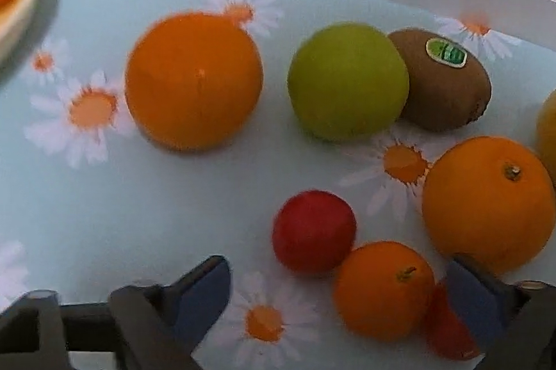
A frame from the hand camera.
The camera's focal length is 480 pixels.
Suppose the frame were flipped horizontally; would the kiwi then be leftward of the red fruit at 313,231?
yes

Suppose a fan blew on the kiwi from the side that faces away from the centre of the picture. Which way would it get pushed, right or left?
left

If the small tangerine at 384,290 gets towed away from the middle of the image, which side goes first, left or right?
right

